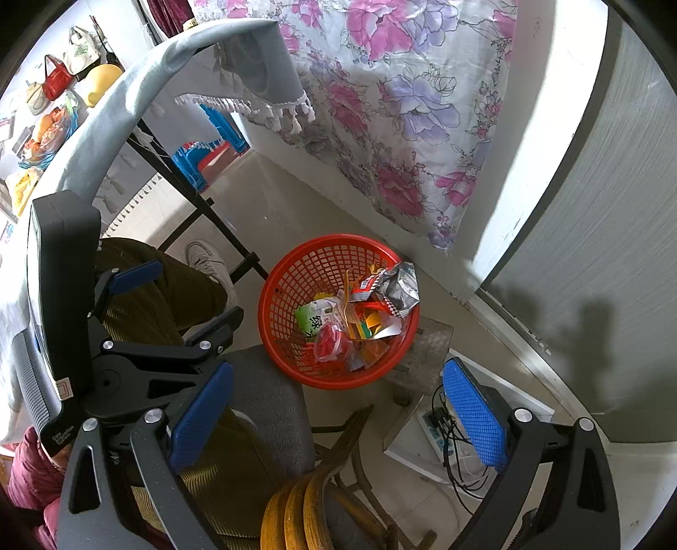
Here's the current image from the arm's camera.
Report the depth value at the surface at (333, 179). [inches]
About 30.5 inches from the camera.
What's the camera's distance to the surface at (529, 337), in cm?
Roughly 53.7 centimetres from the viewpoint.
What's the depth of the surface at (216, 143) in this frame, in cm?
That's 86.9 centimetres.
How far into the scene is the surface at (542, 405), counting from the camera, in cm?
Estimated at 43.6 centimetres.
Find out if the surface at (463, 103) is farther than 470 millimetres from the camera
no
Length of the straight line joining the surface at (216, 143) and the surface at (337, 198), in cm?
Straight line: 57.5 centimetres.
